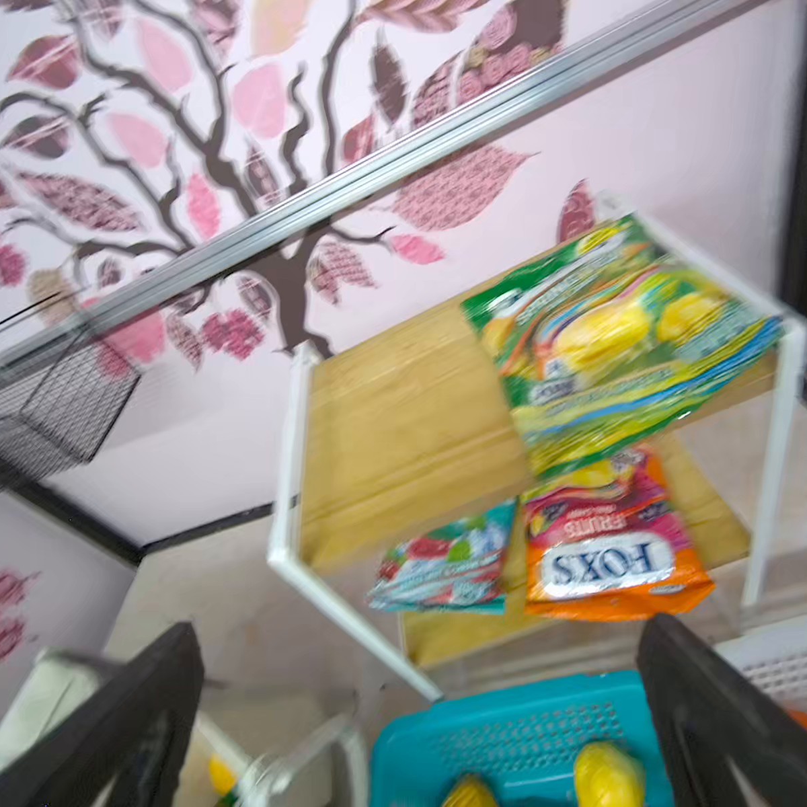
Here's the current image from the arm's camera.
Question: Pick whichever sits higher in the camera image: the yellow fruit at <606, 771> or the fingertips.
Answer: the fingertips

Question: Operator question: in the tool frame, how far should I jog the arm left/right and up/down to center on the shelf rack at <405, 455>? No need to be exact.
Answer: left 1 cm / down 8 cm

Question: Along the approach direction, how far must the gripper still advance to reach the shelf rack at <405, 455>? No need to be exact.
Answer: 18 cm

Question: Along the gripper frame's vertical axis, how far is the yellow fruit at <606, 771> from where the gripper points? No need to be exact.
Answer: down 33 cm

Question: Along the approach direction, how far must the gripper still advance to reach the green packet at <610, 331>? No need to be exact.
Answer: 17 cm

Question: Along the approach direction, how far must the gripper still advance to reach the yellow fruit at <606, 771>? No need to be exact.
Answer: 13 cm

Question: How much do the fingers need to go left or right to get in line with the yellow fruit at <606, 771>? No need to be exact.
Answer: right 15 cm

